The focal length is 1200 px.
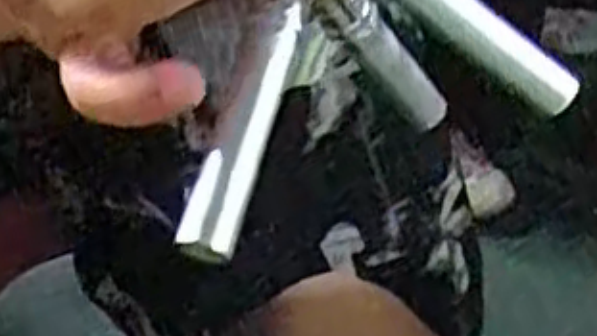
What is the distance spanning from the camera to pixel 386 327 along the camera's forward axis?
1.893 feet

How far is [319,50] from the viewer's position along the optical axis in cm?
39.7

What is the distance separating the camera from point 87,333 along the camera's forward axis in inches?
36.24

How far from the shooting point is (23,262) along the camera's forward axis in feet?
2.90

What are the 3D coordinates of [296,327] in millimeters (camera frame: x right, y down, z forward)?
(-1, 75, 571)

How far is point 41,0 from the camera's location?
31.6cm

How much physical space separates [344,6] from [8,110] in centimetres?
41.2

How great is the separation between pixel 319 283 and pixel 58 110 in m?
0.24

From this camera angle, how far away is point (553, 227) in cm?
120.0

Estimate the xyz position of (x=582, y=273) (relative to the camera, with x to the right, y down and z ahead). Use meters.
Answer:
(0.269, 0.100, 1.158)

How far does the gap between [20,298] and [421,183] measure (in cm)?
44.7

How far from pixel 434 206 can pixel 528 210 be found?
654mm

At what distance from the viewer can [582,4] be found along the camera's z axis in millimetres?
1295

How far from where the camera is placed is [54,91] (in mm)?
702

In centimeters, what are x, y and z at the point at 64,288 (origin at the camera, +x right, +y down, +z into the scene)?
(-17.7, 9.1, 90.7)

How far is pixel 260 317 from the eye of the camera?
567mm
